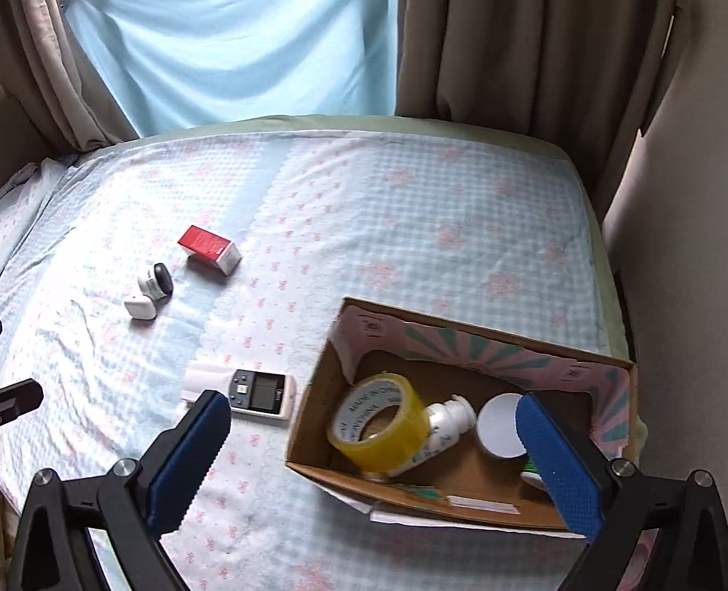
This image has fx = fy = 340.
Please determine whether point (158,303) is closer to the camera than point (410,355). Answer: No
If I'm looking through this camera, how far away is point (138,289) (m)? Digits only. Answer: 0.505
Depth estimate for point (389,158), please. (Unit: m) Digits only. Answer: 0.599
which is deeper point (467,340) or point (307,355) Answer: point (307,355)
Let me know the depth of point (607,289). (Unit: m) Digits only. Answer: 0.433
